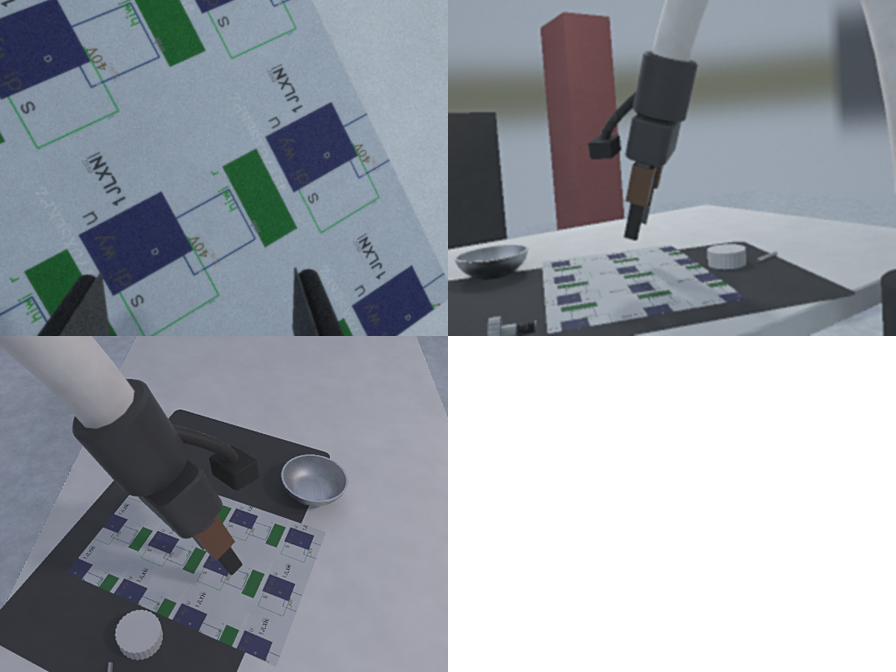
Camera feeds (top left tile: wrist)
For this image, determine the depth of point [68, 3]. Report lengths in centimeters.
approx. 15.5 cm
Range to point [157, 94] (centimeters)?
approx. 15.9 cm
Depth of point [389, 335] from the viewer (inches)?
approx. 6.7 in
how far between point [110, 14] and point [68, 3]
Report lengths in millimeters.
approx. 16 mm
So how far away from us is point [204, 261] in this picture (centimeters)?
approx. 15.8 cm
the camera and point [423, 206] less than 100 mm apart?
no
